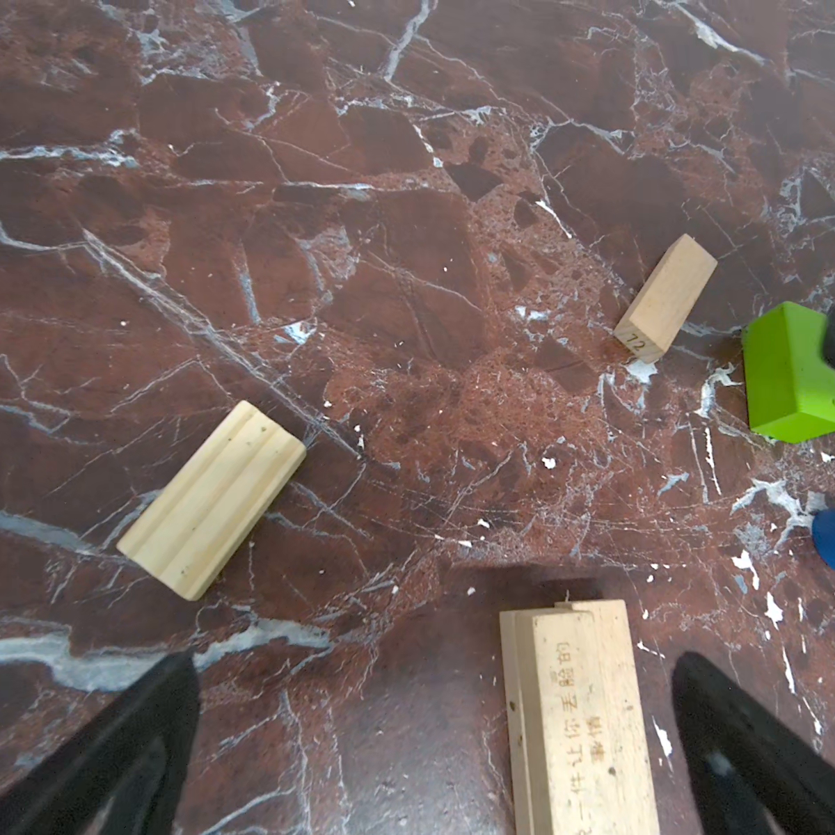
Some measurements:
- How wide is the grooved pale block at 194,526, so I know how far to open the claw?
Options: 6.5 centimetres | 3.1 centimetres
- 3.1 centimetres
- What's the camera depth reading for the lime-green block at 792,384?
Options: 15.7 centimetres | 23.5 centimetres
- 23.5 centimetres
- What's the camera depth reading for the grooved pale block at 194,526?
Options: 31.3 centimetres | 22.2 centimetres | 15.8 centimetres | 44.2 centimetres
- 15.8 centimetres
